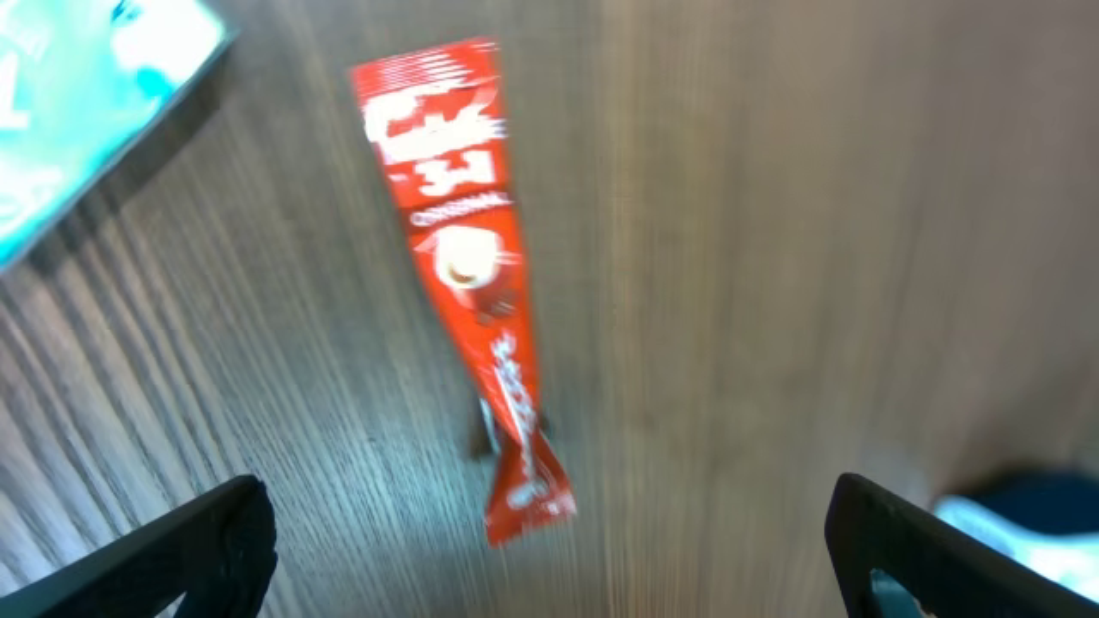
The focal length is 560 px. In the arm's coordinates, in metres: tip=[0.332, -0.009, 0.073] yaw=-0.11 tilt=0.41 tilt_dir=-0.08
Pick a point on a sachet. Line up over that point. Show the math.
Sachet: pixel (473, 258)
Spot straight below the gripper: (434, 308)
Error right in the picture ≈ 0.011 m
Error up in the picture ≈ 0.014 m
Picture right, in the arm's axes = (cos(yaw), sin(yaw)) = (cos(-0.11), sin(-0.11)) = (0.994, -0.110)
Picture up, in the arm's axes = (-sin(yaw), cos(yaw)) = (0.110, 0.994)
Move = error right * picture right + error up * picture up = 0.011 * (0.994, -0.110) + 0.014 * (0.110, 0.994) = (0.012, 0.013) m
Goal = tip + move = (0.332, -0.009) + (0.012, 0.013) = (0.344, 0.004) m
Distance to move = sqrt(0.012^2 + 0.013^2) = 0.018 m
Lined up before moving (within 0.02 m)? 0.018 < 0.02, so yes
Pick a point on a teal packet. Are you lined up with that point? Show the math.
Teal packet: pixel (86, 103)
Spot straight below the gripper: (434, 308)
Error right in the picture ≈ -0.063 m
Error up in the picture ≈ 0.061 m
Picture right, in the arm's axes = (cos(yaw), sin(yaw)) = (cos(-0.11), sin(-0.11)) = (0.994, -0.110)
Picture up, in the arm's axes = (-sin(yaw), cos(yaw)) = (0.110, 0.994)
Move = error right * picture right + error up * picture up = -0.063 * (0.994, -0.110) + 0.061 * (0.110, 0.994) = (-0.056, 0.068) m
Goal = tip + move = (0.332, -0.009) + (-0.056, 0.068) = (0.276, 0.059) m
Distance to move = sqrt((-0.056)^2 + 0.068^2) = 0.088 m
Lined up (within 0.02 m)? 0.088 >= 0.02, so no
